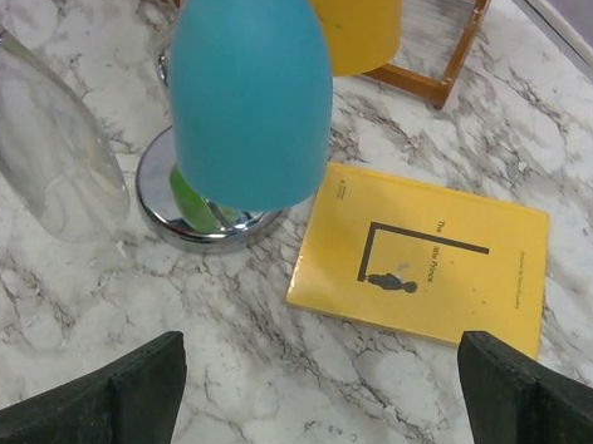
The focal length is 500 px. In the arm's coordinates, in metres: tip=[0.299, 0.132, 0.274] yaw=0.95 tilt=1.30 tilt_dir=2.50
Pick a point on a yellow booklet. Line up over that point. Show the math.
Yellow booklet: at (402, 255)
Where the gripper would land: (310, 439)
Offset right in the image: about 0.078 m
Offset up in the image: about 0.153 m
Image right, in the arm's axes = (cos(yaw), sin(yaw)) = (cos(0.95), sin(0.95)) = (0.582, 0.813)
Image up, in the arm's axes = (-sin(yaw), cos(yaw)) = (-0.813, 0.582)
Move = offset right * image right + offset up * image up = 0.078 * (0.582, 0.813) + 0.153 * (-0.813, 0.582) = (-0.079, 0.152) m
Target = tip + move = (0.299, 0.132) + (-0.079, 0.152) = (0.220, 0.284) m
Distance to move = sqrt((-0.079)^2 + 0.152^2) = 0.171 m
Already lined up (within 0.02 m)? 0.171 >= 0.02, so no
